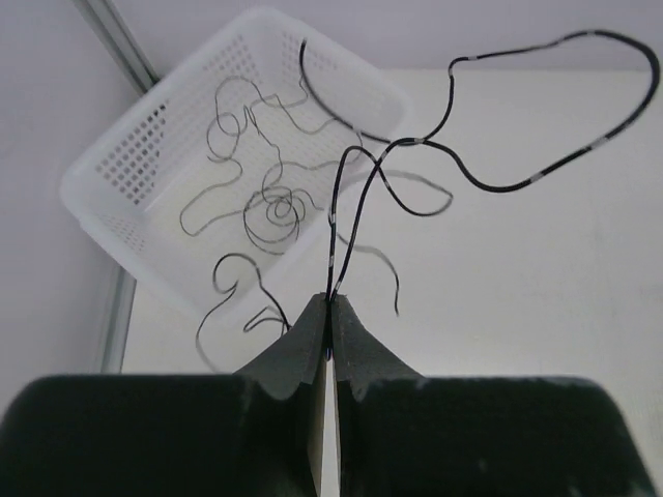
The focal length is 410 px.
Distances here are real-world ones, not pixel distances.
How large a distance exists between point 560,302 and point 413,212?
21.1cm

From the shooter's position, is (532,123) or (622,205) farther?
(532,123)

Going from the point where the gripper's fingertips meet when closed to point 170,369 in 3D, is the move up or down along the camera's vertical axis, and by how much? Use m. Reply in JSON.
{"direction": "down", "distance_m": 0.115}

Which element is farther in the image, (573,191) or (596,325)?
(573,191)

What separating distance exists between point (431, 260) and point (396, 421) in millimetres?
496

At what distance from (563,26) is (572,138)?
0.144m

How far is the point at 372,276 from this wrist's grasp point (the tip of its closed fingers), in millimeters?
363

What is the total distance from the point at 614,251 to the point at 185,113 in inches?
22.88

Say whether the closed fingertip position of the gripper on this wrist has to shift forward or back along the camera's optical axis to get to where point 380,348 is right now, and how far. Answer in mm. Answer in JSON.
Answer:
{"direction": "back", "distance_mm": 57}

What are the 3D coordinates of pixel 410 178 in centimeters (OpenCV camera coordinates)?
(12.1, -11.1, 54.3)

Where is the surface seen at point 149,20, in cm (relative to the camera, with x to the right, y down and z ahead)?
(-22.8, -32.3, 53.4)

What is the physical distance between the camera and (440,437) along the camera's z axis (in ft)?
0.096

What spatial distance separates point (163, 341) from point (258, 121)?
325mm

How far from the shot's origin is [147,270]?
42.4 centimetres

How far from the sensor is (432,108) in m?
0.575

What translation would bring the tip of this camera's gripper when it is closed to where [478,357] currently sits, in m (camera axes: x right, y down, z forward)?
(0.186, 0.097, 0.319)

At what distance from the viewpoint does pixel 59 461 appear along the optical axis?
2.9 centimetres

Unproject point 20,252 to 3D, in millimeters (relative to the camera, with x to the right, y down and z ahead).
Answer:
(-313, -9, 422)

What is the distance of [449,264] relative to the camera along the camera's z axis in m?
0.504

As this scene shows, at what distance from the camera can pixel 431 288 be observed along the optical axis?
0.497 m

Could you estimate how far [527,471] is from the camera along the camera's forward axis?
1.09 inches

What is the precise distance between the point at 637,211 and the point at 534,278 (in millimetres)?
173

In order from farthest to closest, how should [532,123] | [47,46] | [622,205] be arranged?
1. [532,123]
2. [622,205]
3. [47,46]

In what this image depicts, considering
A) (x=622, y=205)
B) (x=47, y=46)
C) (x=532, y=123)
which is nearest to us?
(x=47, y=46)

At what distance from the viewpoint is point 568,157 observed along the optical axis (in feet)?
1.761

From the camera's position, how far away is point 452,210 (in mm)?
526

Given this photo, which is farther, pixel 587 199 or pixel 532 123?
pixel 532 123
